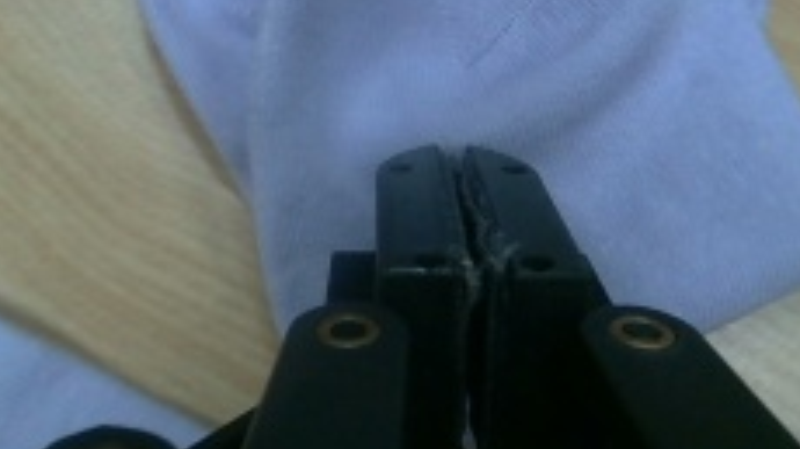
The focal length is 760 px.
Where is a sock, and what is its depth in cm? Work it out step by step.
Pixel: (506, 12)
Edge pixels: (256, 63), (781, 67)
Apparent span = sqrt((781 - 256)**2 + (67 - 63)**2) = 525 px
True span ~ 7.0 cm
Distance from the camera = focal length * true span / apparent span = 760 * 7.0 / 525 = 10.1 cm
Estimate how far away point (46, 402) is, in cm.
10.1
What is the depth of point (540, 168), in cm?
10.1
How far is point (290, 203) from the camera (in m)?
0.096
